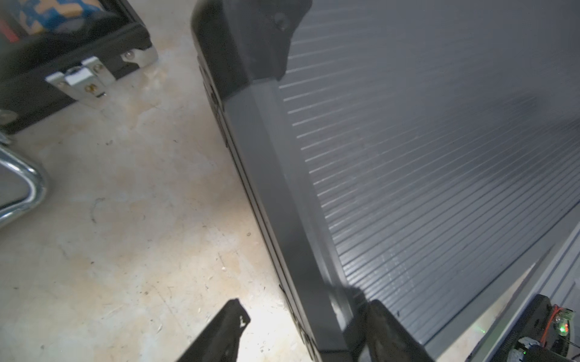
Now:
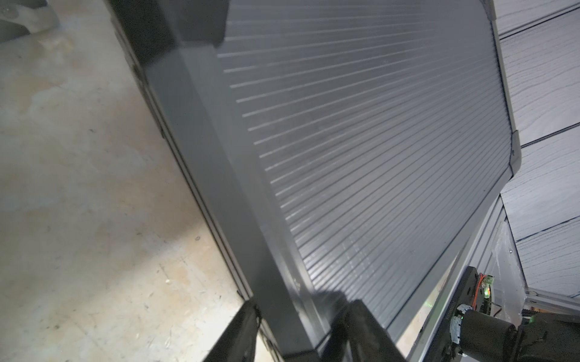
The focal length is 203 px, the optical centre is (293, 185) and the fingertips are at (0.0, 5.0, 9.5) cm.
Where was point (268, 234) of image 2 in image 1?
[312, 239]
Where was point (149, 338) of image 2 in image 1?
[208, 313]
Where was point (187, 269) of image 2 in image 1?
[239, 260]
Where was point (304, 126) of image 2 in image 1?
[351, 143]
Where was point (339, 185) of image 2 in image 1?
[383, 199]
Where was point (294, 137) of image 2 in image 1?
[341, 153]
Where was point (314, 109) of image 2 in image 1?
[362, 127]
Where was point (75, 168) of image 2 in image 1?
[163, 171]
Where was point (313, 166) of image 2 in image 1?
[358, 180]
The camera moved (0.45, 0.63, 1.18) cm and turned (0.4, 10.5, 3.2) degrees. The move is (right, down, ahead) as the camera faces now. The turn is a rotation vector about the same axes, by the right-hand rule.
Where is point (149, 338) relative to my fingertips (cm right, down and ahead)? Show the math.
Match in image 1: (208, 313)
Lens distortion: small
With the camera's turn undone = (208, 313) rotated by (-0.4, -10.5, -3.2) degrees = (168, 334)
Parallax in x = 168 − 149 = 19 px
Pixels from centre = 168 − 293 = -125 px
Depth = (focal length × move right − pixels from centre × move ahead) ÷ parallax = (203 × 0.45 − (-125) × 1.18) ÷ 19 = (91.35 − (-147.5)) ÷ 19 = 238.85 ÷ 19 = 12.6 cm
Right of the camera ≈ -8.9 cm
Down from the camera ≈ 8.9 cm
From the fingertips = (right, down, depth) − fingertips = (-8.9, 8.9, 12.6) − (0.0, 5.0, 9.5) = (-8.9, 3.9, 3.1) cm
Would the fingertips close on that exact spot? no
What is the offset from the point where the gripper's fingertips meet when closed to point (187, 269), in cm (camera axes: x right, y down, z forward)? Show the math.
Match in image 1: (239, 260)
Lens distortion: small
With the camera's turn undone = (239, 260) rotated by (-0.4, -10.5, -3.2) degrees = (201, 271)
Parallax in x = 201 − 187 = 14 px
Pixels from centre = 201 − 293 = -92 px
Depth = (focal length × move right − pixels from centre × move ahead) ÷ parallax = (203 × 0.45 − (-92) × 1.18) ÷ 14 = (91.35 − (-108.56)) ÷ 14 = 199.91 ÷ 14 = 14.3 cm
Right of the camera ≈ -7.5 cm
Down from the camera ≈ 5.6 cm
From the fingertips = (right, down, depth) − fingertips = (-7.5, 5.6, 14.3) − (0.0, 5.0, 9.5) = (-7.5, 0.6, 4.8) cm
Would the fingertips close on that exact spot? no
